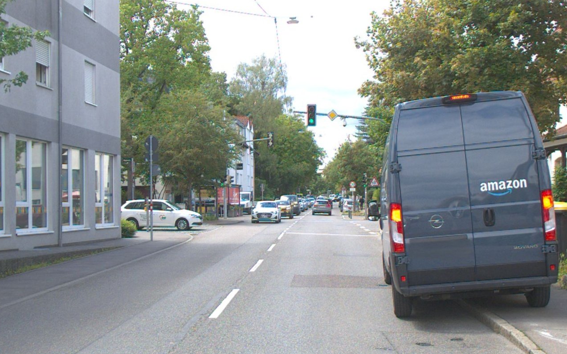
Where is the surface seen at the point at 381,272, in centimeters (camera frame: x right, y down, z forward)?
(216, 201, 1586)

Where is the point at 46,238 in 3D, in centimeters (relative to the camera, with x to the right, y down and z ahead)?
(-706, 176, 2123)

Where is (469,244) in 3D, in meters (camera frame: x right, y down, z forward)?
(2.28, 0.79, 8.84)

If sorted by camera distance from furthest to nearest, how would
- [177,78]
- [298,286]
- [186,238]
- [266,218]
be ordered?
[177,78] → [266,218] → [186,238] → [298,286]

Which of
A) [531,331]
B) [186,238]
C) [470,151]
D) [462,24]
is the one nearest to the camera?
[531,331]

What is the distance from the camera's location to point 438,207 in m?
8.86

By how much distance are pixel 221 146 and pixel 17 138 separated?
2523 cm

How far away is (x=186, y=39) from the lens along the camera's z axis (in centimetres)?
5293

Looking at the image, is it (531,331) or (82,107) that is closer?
(531,331)

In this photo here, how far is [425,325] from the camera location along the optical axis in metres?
9.17

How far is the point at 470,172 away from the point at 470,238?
29.6 inches

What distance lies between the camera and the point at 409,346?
8.31 metres

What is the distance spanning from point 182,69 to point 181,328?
4880 centimetres

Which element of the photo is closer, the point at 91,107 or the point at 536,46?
the point at 536,46

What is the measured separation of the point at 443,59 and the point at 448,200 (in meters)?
12.8

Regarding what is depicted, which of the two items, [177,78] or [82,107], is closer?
[82,107]

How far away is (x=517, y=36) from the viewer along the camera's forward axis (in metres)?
18.2

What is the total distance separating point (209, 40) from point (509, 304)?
48.7 meters

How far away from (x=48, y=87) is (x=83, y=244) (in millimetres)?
5134

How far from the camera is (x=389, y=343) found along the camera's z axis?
7919 millimetres

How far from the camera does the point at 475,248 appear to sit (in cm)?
879

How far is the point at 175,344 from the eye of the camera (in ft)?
25.4

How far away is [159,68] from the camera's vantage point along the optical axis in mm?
54893
